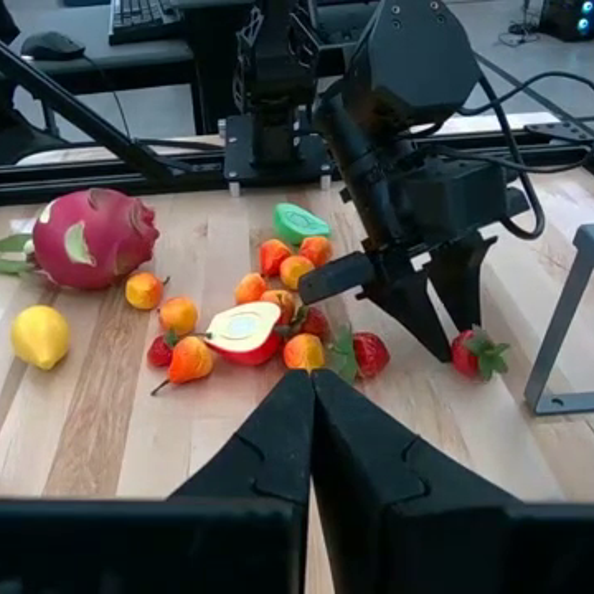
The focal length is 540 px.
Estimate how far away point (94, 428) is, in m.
0.366
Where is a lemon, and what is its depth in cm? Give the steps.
Pixel: (40, 324)
Edges: (39, 306), (39, 367)
Span in the image = 367 - 306 = 61 px
True span ~ 4.7 cm
Distance from the camera = focal length * true span / span in the image = 540 * 4.7 / 61 = 41.6 cm
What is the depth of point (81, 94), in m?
0.966
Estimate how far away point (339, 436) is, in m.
0.076
